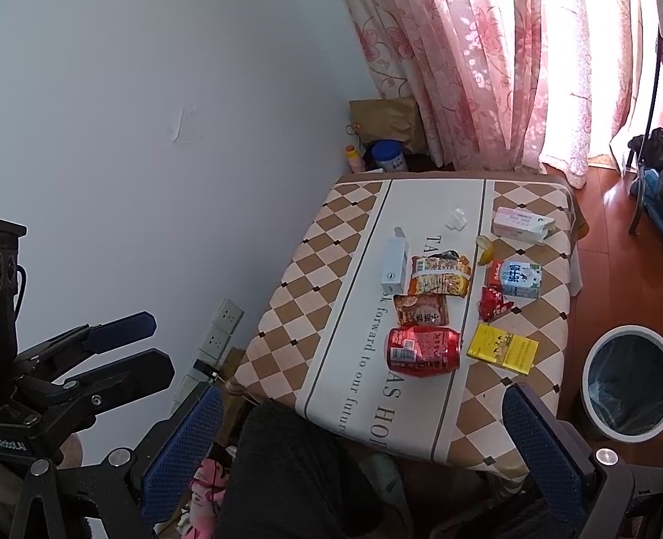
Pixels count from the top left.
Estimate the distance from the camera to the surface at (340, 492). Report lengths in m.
0.421

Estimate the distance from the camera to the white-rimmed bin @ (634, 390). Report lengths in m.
0.510

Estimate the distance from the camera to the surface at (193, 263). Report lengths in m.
0.796

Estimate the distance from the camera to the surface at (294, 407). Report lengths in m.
0.484

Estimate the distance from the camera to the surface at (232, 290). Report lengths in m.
0.916

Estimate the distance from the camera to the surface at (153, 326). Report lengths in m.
0.206

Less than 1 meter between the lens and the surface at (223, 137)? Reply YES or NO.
YES

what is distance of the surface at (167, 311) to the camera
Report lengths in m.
0.739

